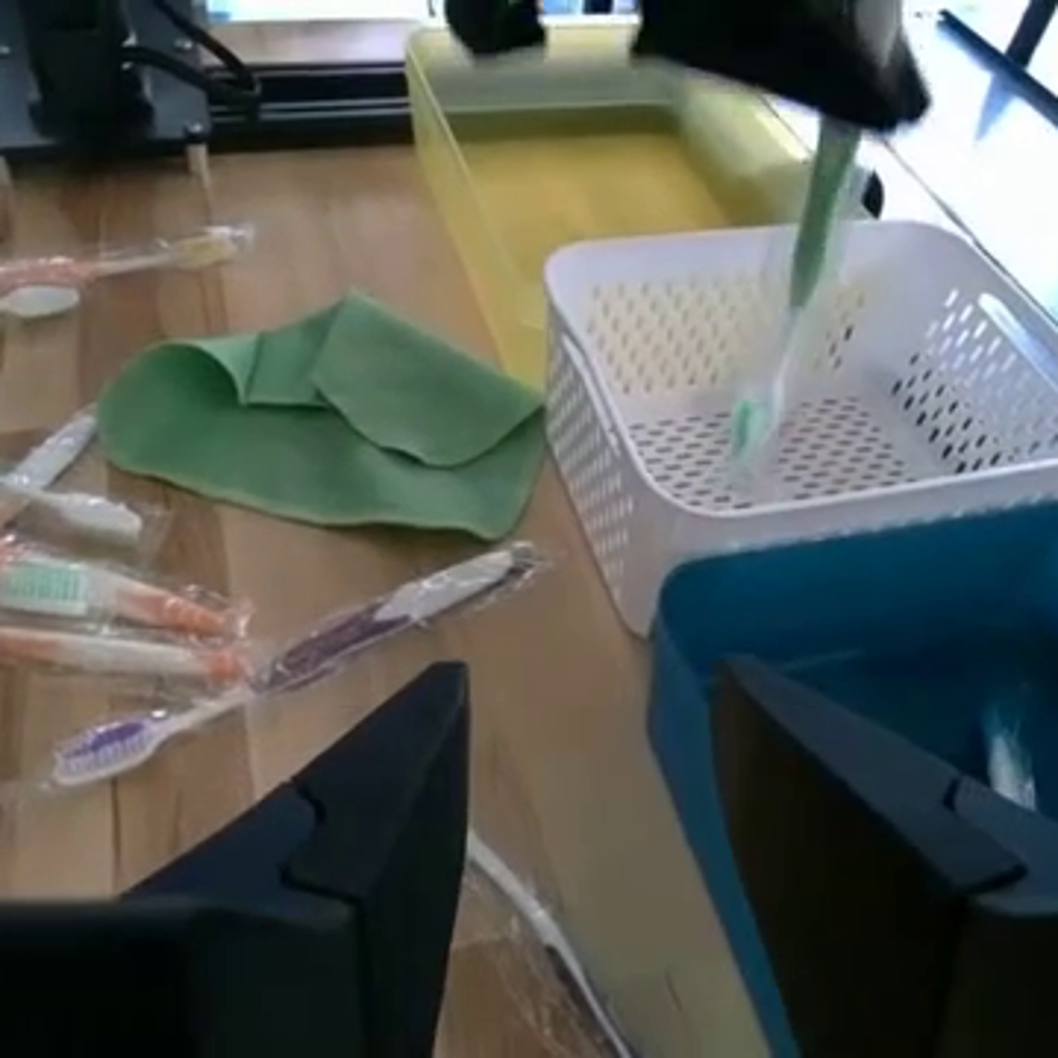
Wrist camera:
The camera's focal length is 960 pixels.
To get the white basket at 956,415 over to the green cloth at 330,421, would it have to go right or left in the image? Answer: Left
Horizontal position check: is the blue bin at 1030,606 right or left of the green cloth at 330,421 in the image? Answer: Right
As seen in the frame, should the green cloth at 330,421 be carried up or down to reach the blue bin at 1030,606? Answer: Down
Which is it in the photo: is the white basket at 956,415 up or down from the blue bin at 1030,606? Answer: Up
